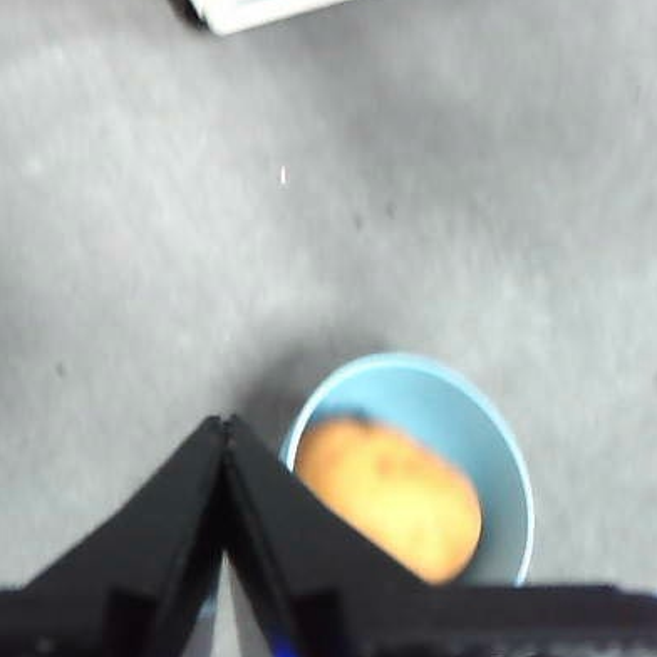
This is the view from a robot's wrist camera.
(1) I want to know the distance between the gripper fingertips and the blue bowl @ 408,391. Report lengths in cm. Digits only.
Solution: 25.9
